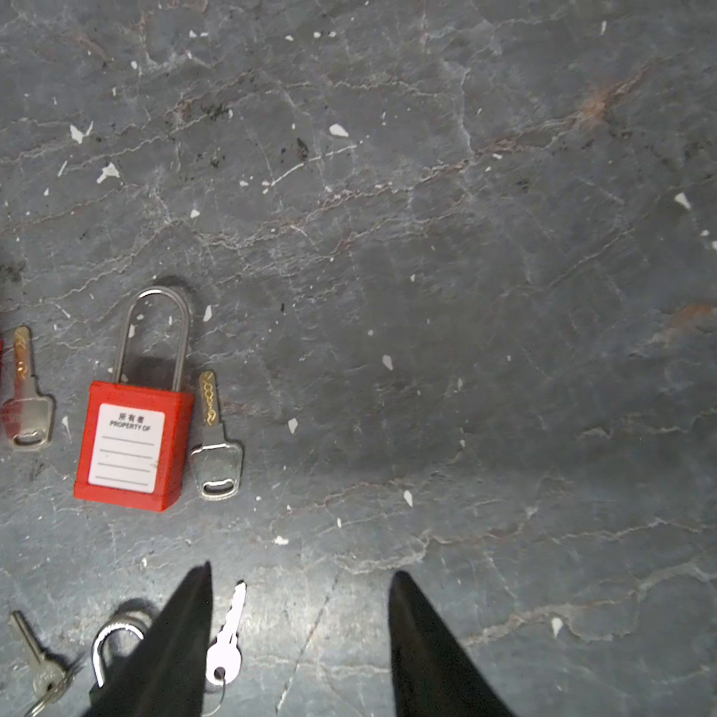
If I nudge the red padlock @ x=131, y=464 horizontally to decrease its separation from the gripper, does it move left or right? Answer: right
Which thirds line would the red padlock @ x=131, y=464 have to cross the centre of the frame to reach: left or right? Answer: right
